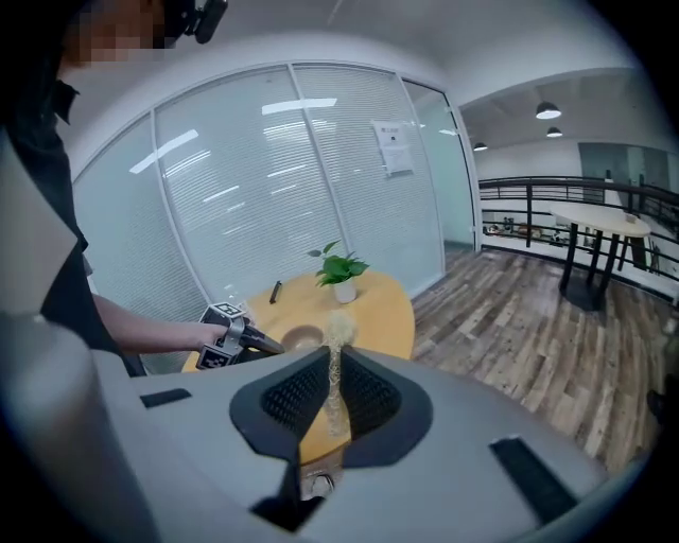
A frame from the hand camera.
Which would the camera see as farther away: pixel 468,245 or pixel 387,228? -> pixel 468,245
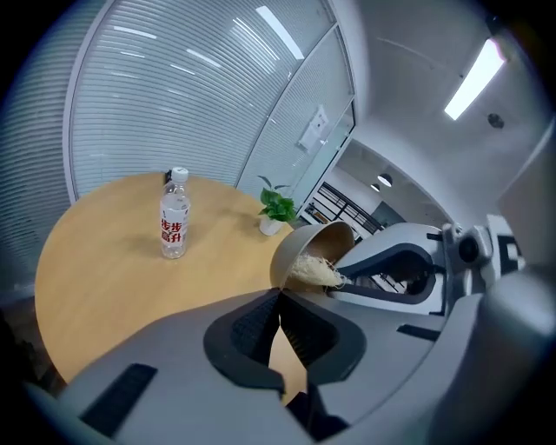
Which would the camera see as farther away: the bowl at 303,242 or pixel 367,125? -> pixel 367,125
